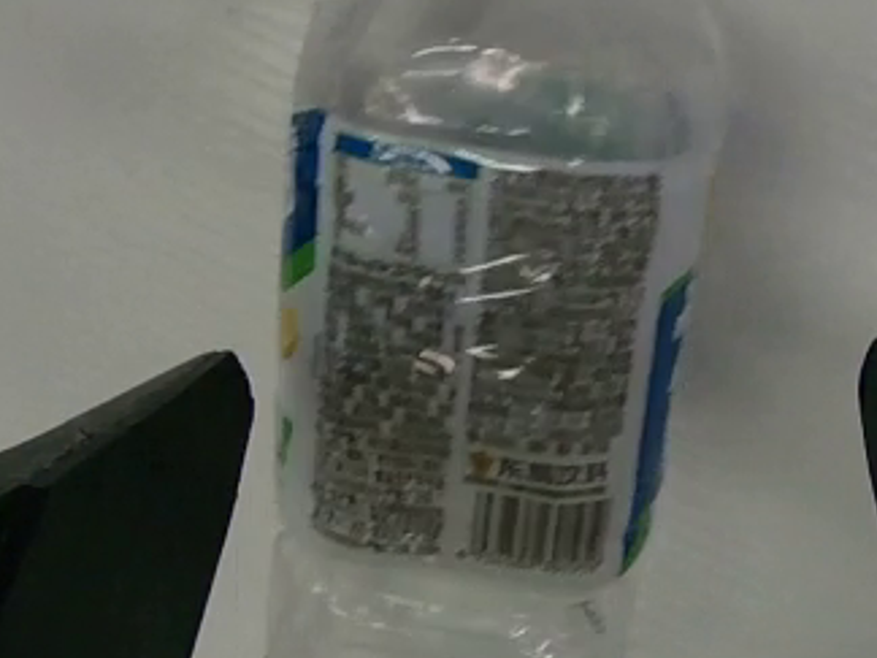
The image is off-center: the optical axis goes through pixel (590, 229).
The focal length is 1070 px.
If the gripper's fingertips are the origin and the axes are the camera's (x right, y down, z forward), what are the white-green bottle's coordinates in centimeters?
(-1.5, -1.3, 0.0)

